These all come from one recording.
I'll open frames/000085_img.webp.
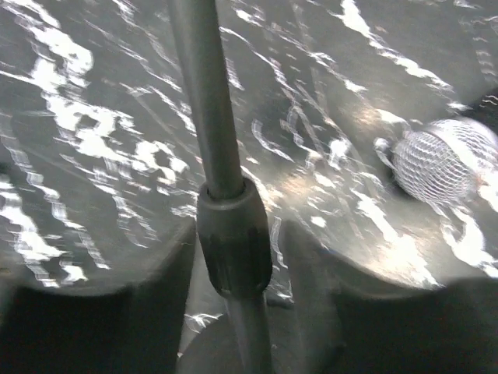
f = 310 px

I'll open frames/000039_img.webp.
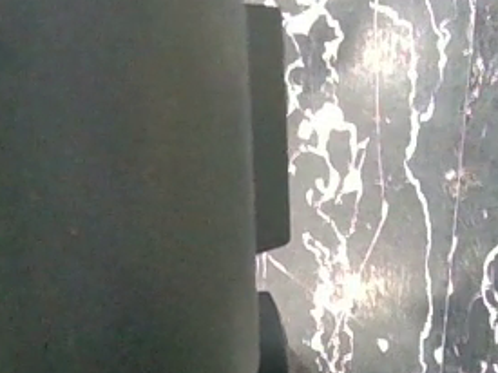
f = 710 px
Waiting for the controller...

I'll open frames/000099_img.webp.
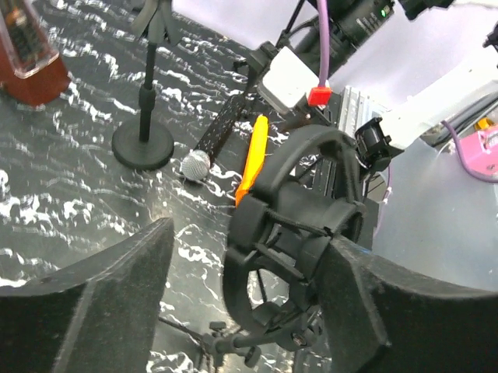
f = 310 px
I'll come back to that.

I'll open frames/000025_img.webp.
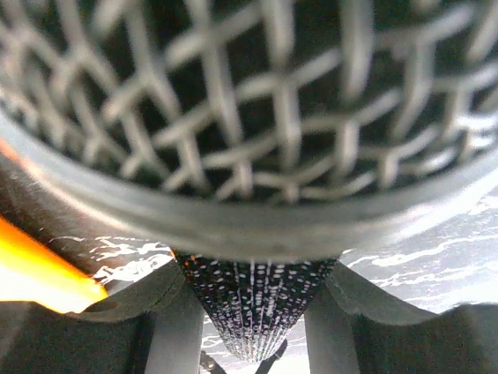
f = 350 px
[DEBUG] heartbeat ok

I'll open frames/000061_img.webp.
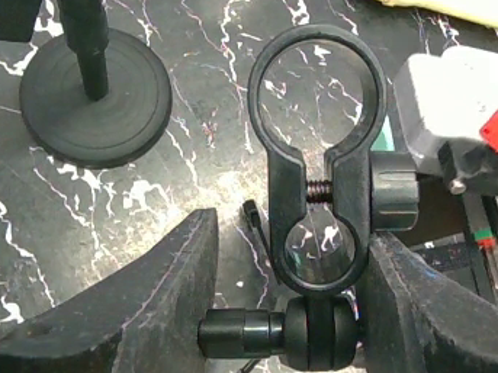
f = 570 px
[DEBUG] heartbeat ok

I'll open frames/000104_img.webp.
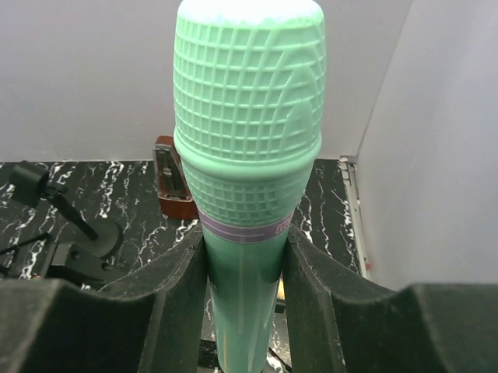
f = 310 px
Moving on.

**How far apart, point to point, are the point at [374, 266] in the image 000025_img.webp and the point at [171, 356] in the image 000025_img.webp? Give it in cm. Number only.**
22.6

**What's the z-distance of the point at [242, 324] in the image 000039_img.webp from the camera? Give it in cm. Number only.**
8.0

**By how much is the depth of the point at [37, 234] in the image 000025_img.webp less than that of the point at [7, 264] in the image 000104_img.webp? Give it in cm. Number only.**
49.8

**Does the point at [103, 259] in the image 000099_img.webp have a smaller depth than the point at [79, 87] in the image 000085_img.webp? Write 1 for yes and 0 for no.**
1

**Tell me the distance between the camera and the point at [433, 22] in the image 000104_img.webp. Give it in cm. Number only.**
42.1

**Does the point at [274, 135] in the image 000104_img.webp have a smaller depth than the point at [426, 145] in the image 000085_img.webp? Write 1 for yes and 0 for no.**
1

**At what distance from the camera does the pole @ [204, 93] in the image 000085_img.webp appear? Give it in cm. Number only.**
7.8

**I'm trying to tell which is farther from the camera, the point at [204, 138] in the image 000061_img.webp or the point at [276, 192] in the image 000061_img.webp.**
point at [204, 138] in the image 000061_img.webp

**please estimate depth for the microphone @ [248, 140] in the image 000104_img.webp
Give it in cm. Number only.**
7.7

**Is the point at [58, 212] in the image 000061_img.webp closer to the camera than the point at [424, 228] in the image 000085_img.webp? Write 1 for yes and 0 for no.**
0

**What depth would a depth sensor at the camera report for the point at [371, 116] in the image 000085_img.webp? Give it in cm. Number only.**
22.0

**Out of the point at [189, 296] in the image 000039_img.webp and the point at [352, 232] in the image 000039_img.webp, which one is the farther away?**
point at [352, 232] in the image 000039_img.webp

